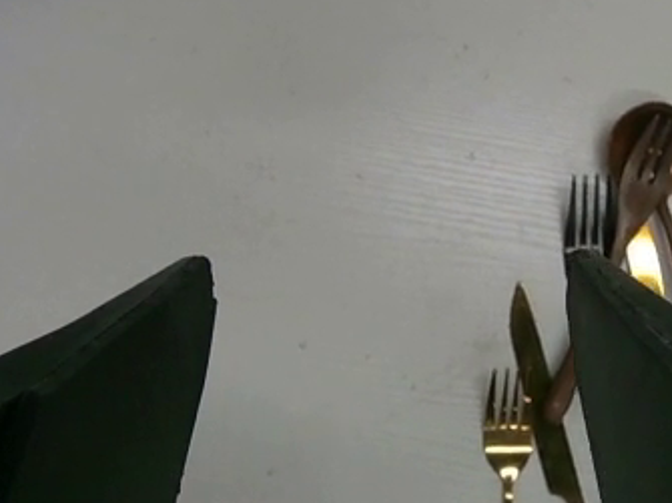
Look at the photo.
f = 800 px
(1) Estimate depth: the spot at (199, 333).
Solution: 5.6 in
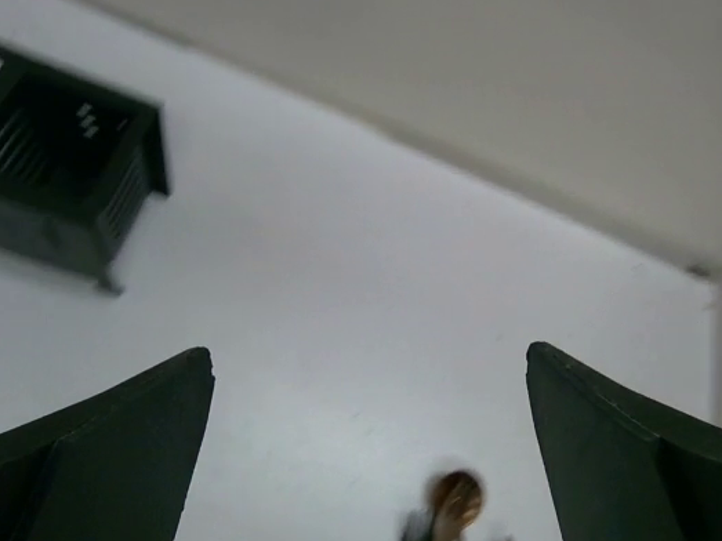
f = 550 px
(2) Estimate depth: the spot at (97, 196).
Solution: 13.9 in
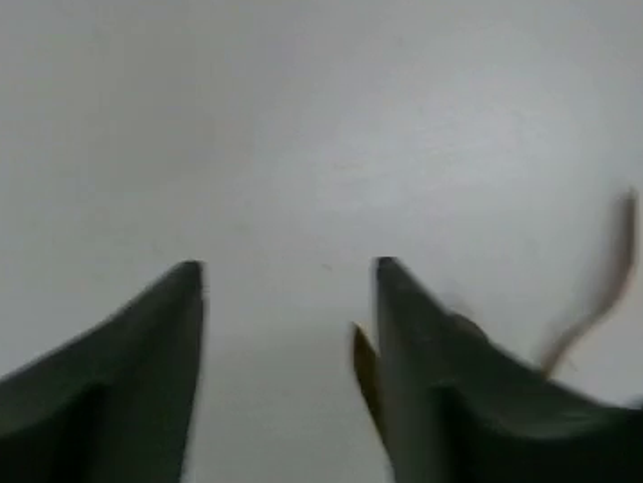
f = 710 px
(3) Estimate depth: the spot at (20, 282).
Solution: 14.4 in
